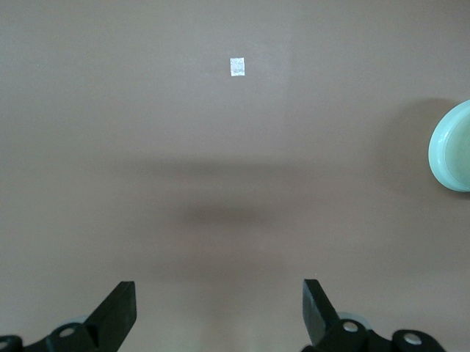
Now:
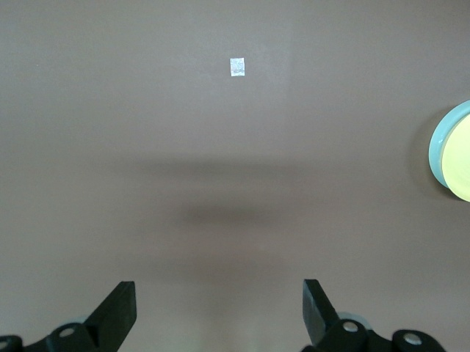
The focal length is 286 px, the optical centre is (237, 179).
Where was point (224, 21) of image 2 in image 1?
[224, 21]
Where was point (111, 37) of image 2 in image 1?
[112, 36]
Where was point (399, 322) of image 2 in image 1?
[399, 322]
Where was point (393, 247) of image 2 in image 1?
[393, 247]
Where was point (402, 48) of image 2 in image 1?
[401, 48]
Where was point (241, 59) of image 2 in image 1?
[241, 59]
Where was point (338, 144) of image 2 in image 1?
[337, 144]
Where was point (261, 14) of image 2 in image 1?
[261, 14]
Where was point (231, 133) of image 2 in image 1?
[231, 132]
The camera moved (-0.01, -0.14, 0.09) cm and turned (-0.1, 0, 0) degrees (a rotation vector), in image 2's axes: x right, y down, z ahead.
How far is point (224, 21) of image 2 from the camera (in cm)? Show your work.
Match in image 1: (224, 21)
Lens distortion: small
Without the rotation = (224, 21) rotated by (0.1, 0, 0) degrees = (224, 20)
Shift in y = 20 - 21 = -1 px, too small to triangulate
Depth ~ 46.5 cm
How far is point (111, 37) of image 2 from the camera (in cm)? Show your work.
Match in image 1: (112, 36)
Lens distortion: small
Without the rotation = (112, 36) rotated by (0.1, 0, 0) degrees = (112, 35)
Shift in y = 35 - 37 = -2 px, too small to triangulate
Depth ~ 46.8 cm
